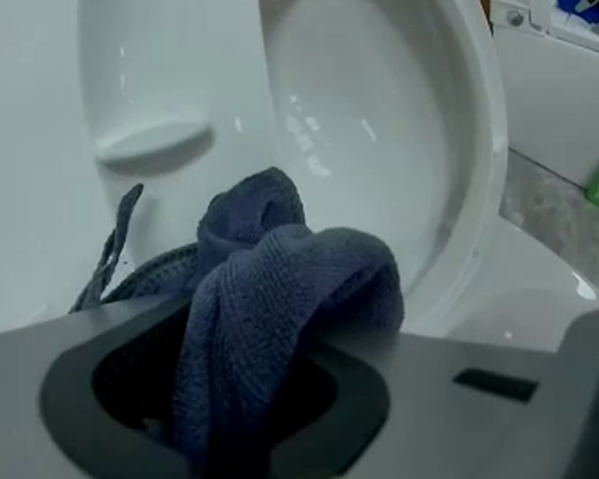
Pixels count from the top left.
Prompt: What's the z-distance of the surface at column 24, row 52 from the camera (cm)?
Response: 15.9 centimeters

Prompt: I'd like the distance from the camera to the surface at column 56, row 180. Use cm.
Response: 24.8 centimeters

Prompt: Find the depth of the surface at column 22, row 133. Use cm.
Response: 20.1 centimeters

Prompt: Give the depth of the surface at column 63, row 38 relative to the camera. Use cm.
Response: 18.3 centimeters

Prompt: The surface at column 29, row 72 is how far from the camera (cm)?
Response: 17.6 centimeters

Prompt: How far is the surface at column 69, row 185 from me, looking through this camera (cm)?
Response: 26.1 centimeters

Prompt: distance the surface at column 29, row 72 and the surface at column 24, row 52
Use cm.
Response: 2.8 centimeters

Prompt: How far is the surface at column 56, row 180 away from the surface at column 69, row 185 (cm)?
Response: 1.9 centimeters

